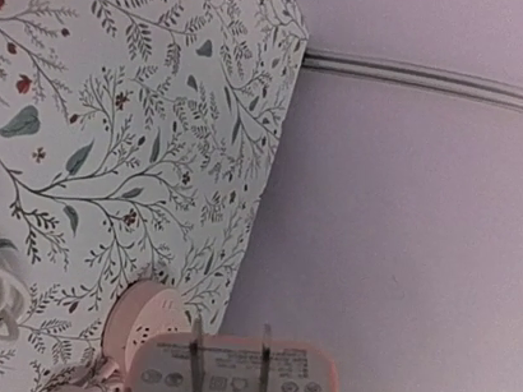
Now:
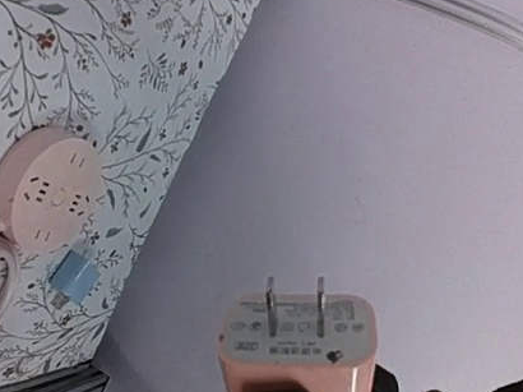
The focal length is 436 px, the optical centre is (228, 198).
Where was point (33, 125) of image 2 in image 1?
[128, 283]
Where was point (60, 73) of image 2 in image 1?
[143, 238]
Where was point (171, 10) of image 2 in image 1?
[218, 156]
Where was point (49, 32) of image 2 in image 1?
[131, 211]
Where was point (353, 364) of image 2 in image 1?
moved
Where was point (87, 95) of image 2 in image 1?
[164, 247]
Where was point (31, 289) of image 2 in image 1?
out of view
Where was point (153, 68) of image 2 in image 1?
[210, 206]
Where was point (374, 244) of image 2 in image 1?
[413, 315]
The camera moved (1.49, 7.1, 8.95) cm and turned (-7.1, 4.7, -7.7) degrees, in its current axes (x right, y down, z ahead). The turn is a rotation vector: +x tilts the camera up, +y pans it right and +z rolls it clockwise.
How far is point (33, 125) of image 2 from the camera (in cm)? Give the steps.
Match in image 1: (128, 283)
Lens distortion: too large to triangulate
Depth by eye: about 30.7 cm
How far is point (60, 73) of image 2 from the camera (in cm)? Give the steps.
Match in image 1: (143, 238)
Lens distortion: too large to triangulate
Depth by eye: about 30.9 cm
